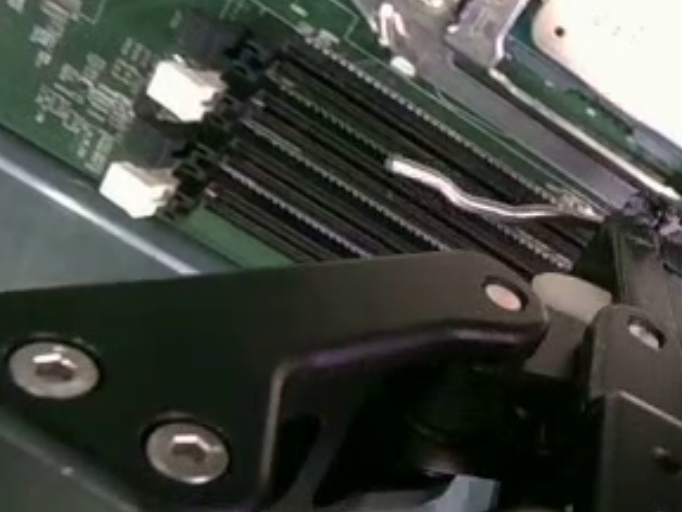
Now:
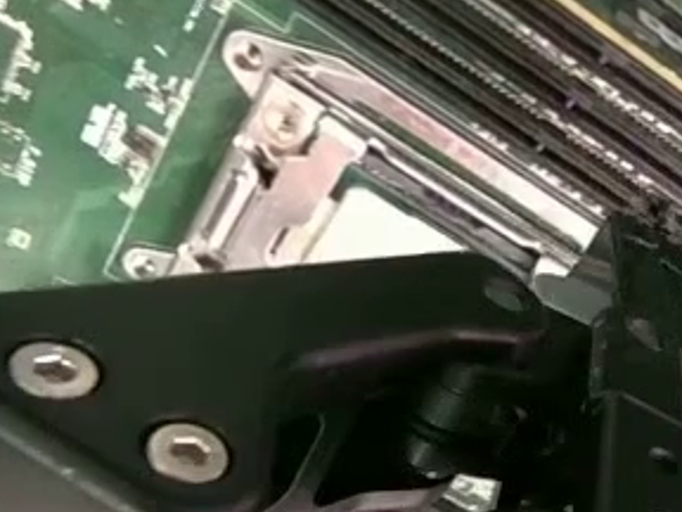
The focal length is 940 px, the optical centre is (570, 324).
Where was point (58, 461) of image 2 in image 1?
on the gripper
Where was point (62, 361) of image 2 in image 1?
on the gripper
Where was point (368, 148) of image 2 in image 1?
out of view
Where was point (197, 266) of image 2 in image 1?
out of view
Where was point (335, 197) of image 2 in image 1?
out of view
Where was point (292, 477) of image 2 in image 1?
on the gripper
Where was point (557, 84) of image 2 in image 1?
out of view
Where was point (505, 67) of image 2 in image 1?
out of view
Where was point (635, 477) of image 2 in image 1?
on the gripper
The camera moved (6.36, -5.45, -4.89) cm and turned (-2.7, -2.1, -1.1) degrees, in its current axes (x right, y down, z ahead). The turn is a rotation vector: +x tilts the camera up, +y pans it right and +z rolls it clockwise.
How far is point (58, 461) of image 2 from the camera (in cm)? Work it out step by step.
In image 1: it moves with the camera, so can't triangulate
Depth by eye ≈ 6.6 cm
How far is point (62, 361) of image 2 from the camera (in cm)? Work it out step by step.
In image 1: it moves with the camera, so can't triangulate
Depth by eye ≈ 7.4 cm
